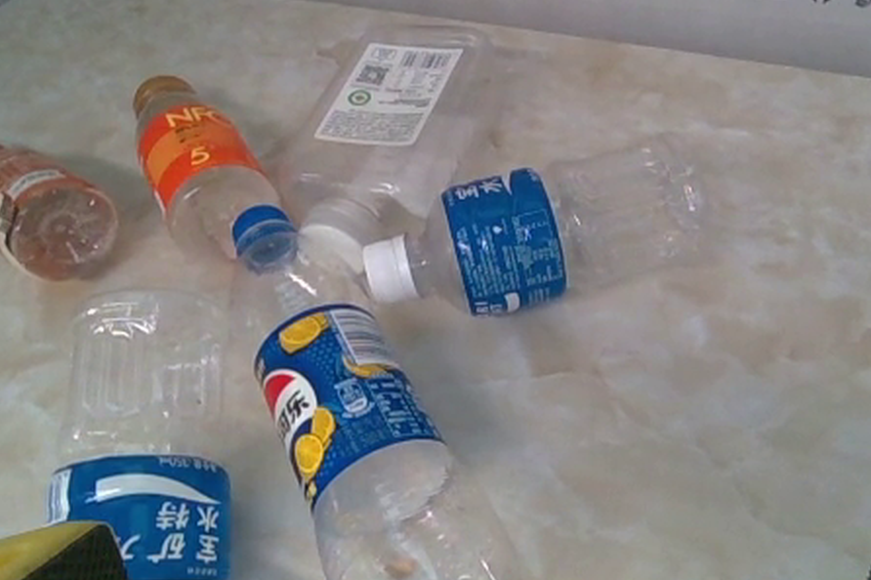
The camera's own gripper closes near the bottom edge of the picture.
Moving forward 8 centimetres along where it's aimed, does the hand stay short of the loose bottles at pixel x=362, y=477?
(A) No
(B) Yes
B

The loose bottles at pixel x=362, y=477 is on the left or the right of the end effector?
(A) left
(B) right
A

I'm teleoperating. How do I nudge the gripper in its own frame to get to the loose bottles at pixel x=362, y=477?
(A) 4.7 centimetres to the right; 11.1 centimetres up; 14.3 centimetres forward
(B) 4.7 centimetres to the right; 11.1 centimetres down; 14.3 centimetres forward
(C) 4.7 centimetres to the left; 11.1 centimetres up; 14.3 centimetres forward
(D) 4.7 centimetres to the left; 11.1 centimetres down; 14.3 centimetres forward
D

